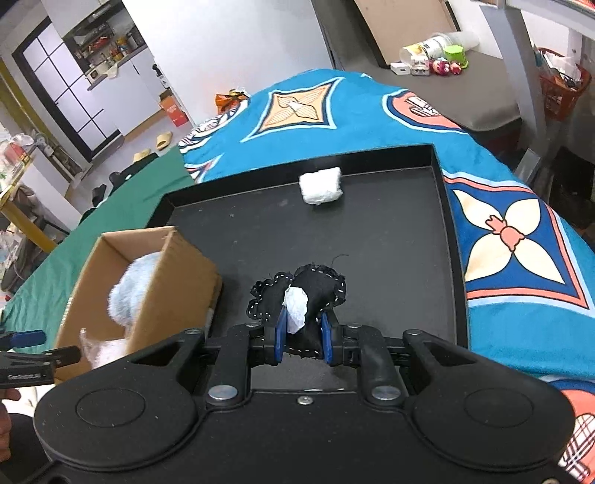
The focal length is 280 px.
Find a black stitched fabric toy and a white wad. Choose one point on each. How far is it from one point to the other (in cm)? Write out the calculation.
Black stitched fabric toy: pixel (319, 290), depth ≈ 13.5 cm
White wad: pixel (321, 185), depth ≈ 29.7 cm
Difference across the image ≈ 8.8 cm
Depth difference = 29.7 - 13.5 = 16.2 cm
Distance = √(difference across the image² + depth difference²) = √(8.8² + 16.2²) = 18.4 cm
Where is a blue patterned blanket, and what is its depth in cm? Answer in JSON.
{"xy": [521, 242], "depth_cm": 21.3}
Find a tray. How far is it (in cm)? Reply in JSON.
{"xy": [372, 242], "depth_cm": 27.1}
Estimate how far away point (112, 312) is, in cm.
21.5
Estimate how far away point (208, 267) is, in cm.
26.5
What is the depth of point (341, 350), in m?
0.092
